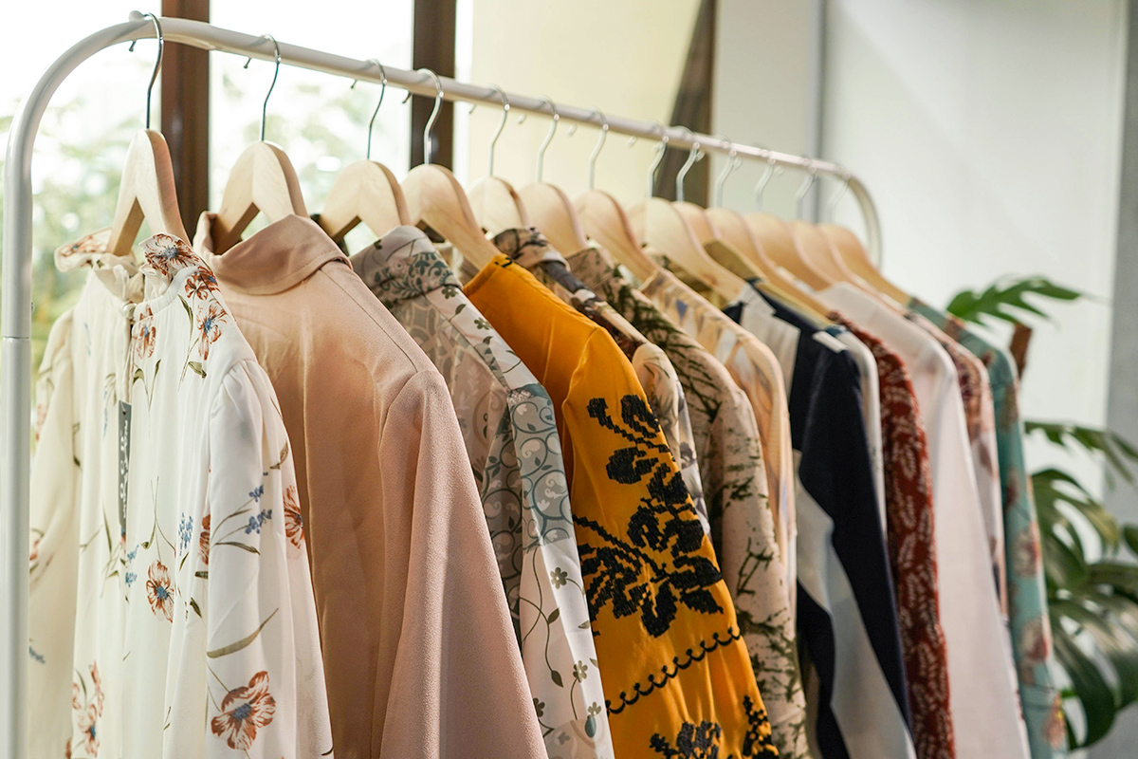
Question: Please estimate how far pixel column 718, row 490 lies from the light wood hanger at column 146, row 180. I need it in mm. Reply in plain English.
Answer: In the real scene, pixel column 718, row 490 and the light wood hanger at column 146, row 180 are separated by 604 millimeters, point to point.

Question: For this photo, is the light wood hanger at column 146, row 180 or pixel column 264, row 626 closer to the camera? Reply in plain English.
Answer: Weighing the light wood hanger at column 146, row 180 against pixel column 264, row 626 for camera distance, the nearer is pixel column 264, row 626.

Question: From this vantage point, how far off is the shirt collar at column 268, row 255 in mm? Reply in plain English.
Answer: The image puts the shirt collar at column 268, row 255 at a depth of 1184 millimeters.

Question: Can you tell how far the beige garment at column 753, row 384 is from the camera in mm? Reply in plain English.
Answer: Along the camera's viewing axis, the beige garment at column 753, row 384 is 1398 millimeters out.

